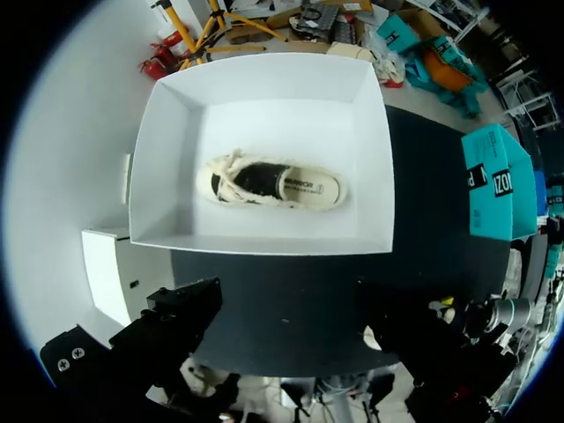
| closer to camera (the point at (139, 173) vs the point at (174, 164)) | The point at (139, 173). |
| true distance the point at (437, 175) to the point at (174, 164) | 60.0 cm. |
| camera range to the point at (250, 191) | 28.9 cm. |
| extra camera distance the point at (321, 351) compared to the point at (247, 89) | 5.1 cm. |
| the point at (266, 295) depth | 34.8 cm. |
| the point at (437, 175) distance from viewpoint | 33.7 cm. |
